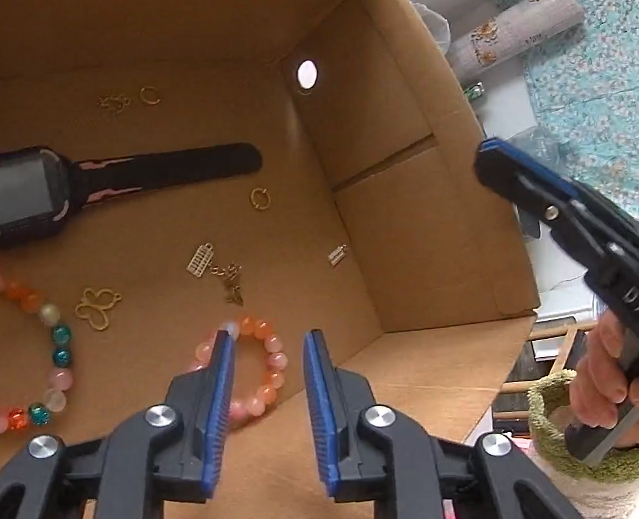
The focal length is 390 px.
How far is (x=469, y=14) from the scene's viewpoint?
1395 millimetres

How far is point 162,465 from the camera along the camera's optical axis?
0.063 m

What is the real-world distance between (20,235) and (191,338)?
9.6 centimetres

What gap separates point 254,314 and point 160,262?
0.059 metres

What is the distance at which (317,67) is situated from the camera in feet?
0.761

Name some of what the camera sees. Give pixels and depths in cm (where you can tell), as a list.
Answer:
- cardboard box (420,219): 21.9 cm
- pink bead bracelet (257,376)

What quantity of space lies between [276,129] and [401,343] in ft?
0.519

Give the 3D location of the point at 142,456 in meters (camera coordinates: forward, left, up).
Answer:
(0.061, 0.033, -0.038)

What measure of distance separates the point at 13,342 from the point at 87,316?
0.124ft

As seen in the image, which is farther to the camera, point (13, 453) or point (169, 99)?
point (169, 99)

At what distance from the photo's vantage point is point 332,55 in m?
0.221

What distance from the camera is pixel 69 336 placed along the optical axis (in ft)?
0.450

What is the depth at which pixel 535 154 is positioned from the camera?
140.1cm

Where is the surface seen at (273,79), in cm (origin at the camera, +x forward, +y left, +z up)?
(24.9, 2.9, 12.7)

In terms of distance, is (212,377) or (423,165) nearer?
(212,377)

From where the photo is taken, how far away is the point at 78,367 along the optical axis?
0.141 m

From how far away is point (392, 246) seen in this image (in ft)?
0.781

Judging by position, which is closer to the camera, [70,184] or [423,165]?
[70,184]
